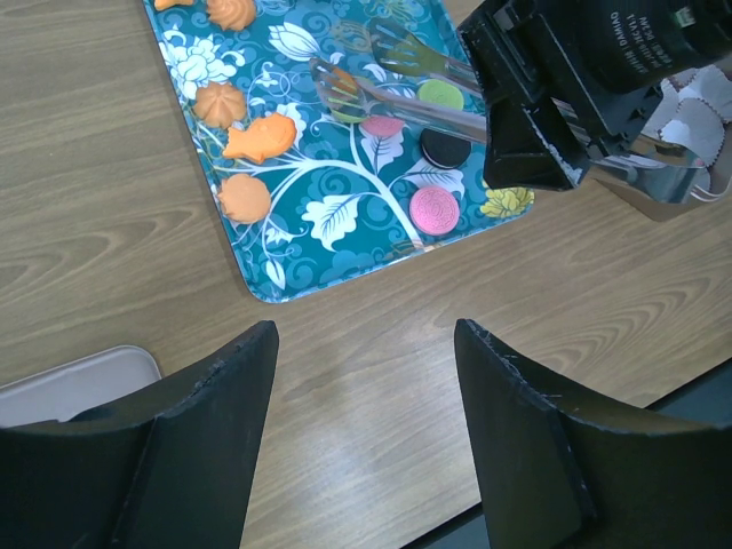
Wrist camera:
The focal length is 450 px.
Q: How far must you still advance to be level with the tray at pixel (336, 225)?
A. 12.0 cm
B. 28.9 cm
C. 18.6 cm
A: C.
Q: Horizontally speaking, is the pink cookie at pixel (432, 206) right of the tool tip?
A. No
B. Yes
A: B.
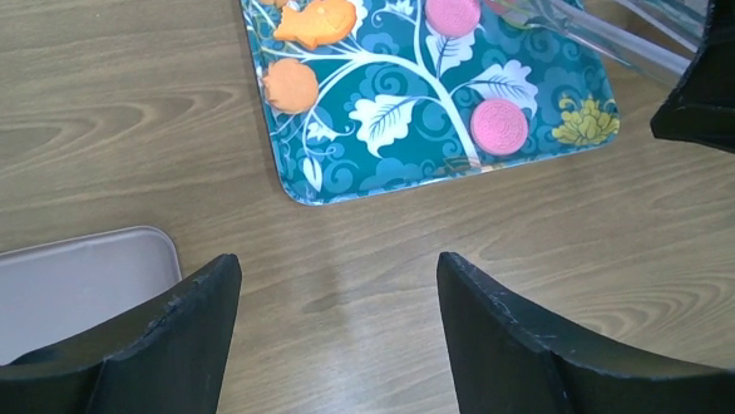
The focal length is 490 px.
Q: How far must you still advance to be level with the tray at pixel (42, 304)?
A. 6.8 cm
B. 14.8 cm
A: A.
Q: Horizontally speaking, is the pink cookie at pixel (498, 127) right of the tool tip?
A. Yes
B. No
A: A.
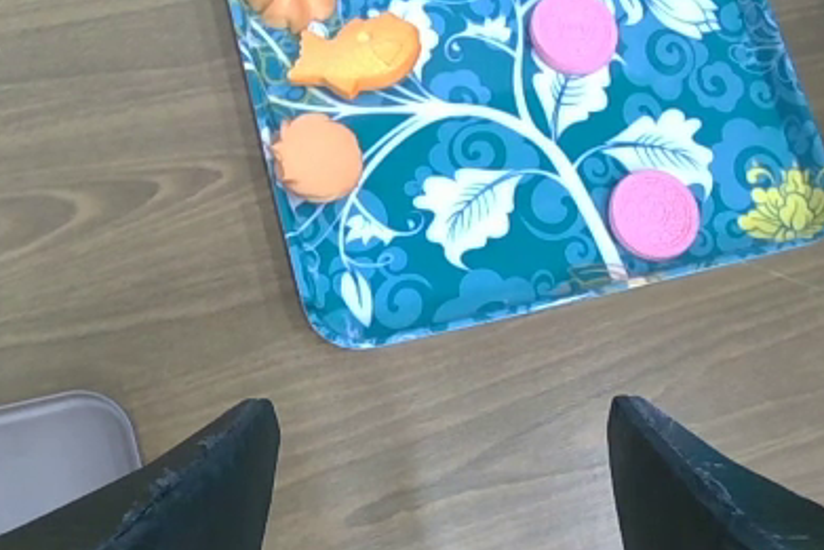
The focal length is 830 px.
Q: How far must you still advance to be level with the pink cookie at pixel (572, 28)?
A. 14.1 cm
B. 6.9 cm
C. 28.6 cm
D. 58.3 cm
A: C.
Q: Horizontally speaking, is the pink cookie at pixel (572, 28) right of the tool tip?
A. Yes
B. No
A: A.
